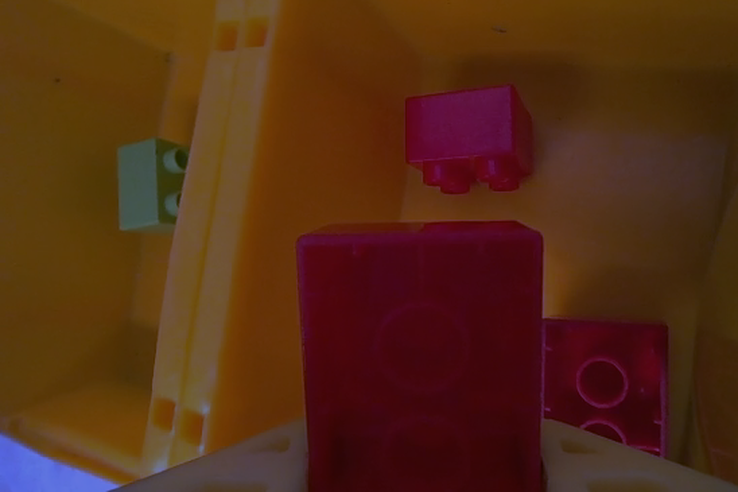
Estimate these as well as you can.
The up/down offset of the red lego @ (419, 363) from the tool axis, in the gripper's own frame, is 2.6 centimetres up.
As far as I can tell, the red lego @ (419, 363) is 7.3 centimetres from the camera.
